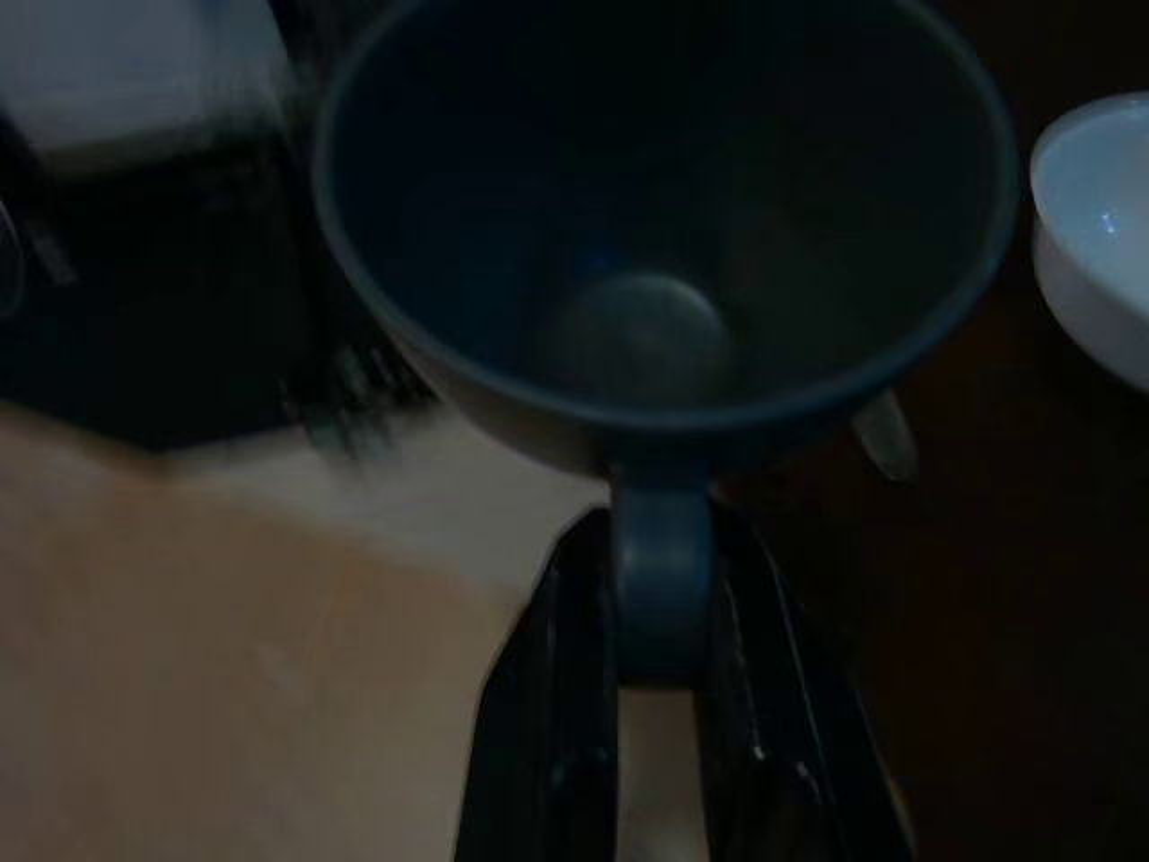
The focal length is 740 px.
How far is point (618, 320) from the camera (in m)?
0.155
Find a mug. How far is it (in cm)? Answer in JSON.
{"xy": [666, 214], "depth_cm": 15.1}
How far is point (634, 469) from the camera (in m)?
0.085
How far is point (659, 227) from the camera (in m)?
0.153
